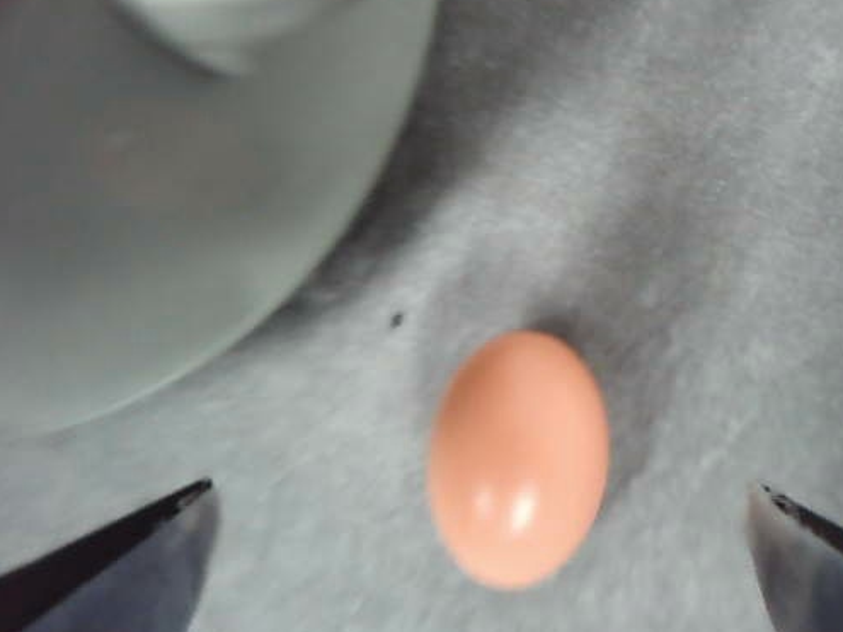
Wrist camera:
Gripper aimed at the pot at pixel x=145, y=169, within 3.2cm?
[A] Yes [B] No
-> B
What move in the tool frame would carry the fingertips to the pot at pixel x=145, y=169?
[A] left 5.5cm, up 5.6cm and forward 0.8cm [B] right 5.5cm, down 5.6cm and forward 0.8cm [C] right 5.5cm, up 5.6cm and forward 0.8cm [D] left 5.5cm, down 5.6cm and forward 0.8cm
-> A
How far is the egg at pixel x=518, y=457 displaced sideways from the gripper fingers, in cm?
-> right 0.4cm
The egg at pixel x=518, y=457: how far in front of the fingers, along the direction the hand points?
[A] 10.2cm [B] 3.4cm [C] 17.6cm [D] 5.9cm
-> B
